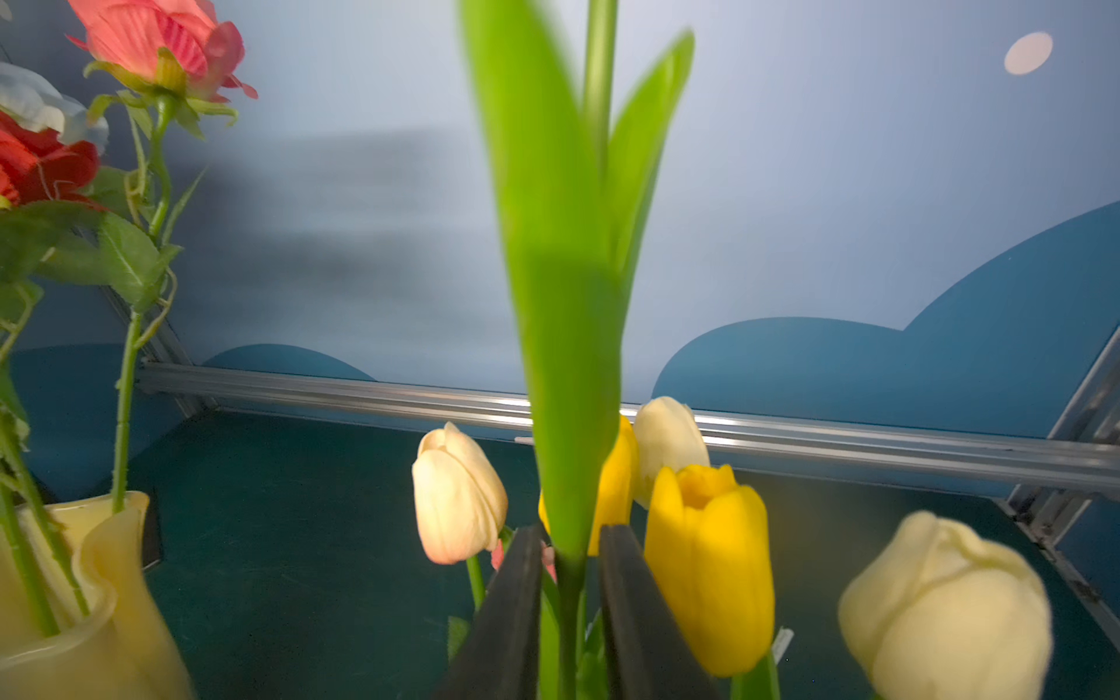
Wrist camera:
(1) Does the cream tulip @ (457, 485) sit sideways between the short yellow tulip @ (706, 531) and the image's right edge?
Solution: no
(2) With the camera turned upside down around its lens axis, which side of the short yellow tulip @ (706, 531) would the cream tulip @ (457, 485) be on, right or left?
Solution: right
